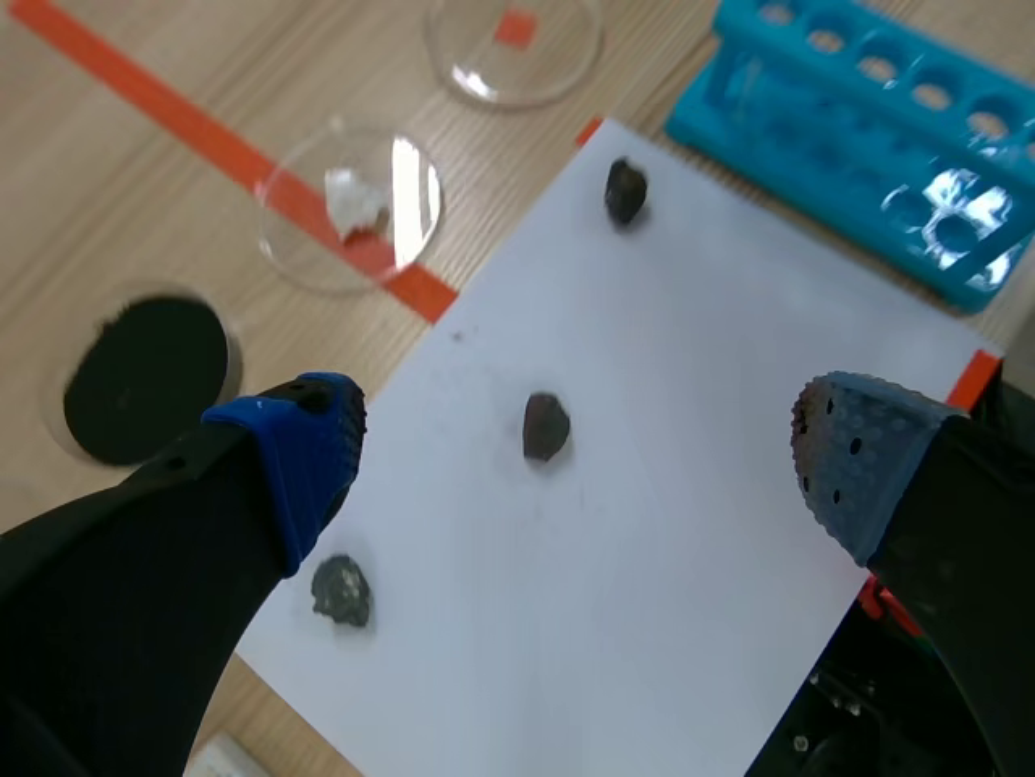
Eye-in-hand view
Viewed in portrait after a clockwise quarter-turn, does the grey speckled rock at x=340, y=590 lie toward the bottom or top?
Top.
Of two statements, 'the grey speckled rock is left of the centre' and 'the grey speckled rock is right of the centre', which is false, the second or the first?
The second.
